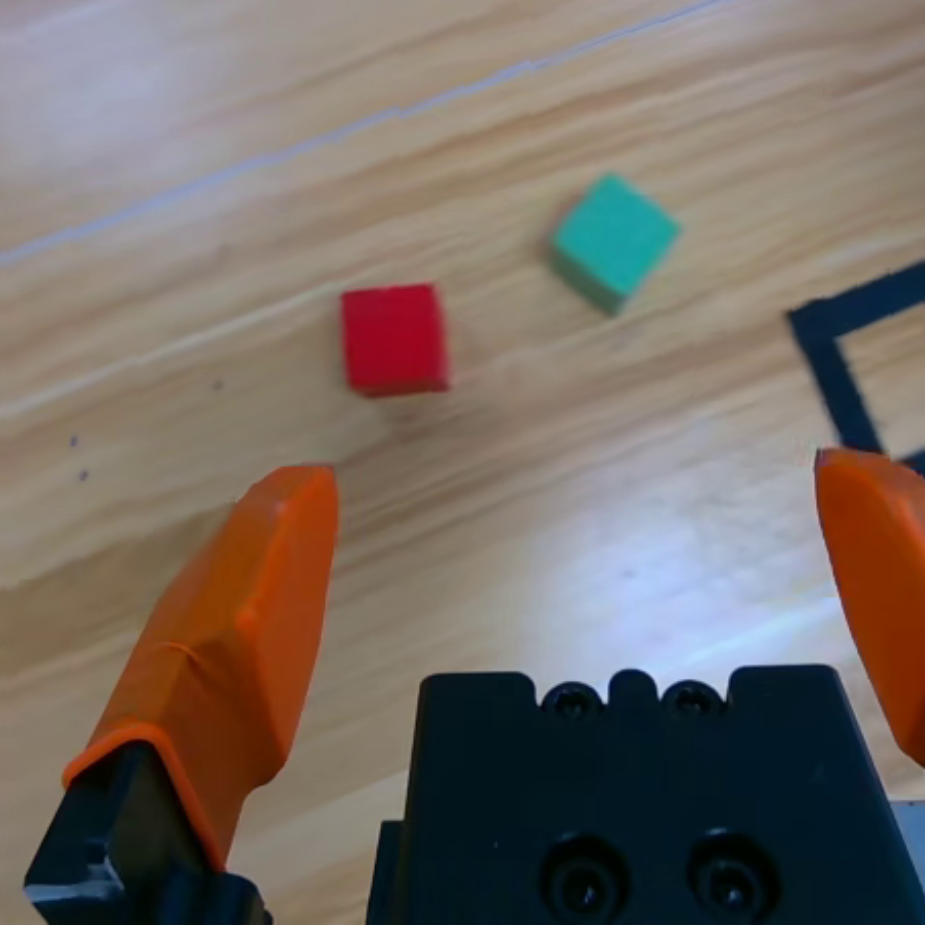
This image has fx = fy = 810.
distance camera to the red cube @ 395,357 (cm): 33
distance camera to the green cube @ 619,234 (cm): 34
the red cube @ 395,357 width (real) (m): 0.04
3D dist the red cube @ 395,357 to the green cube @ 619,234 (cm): 11
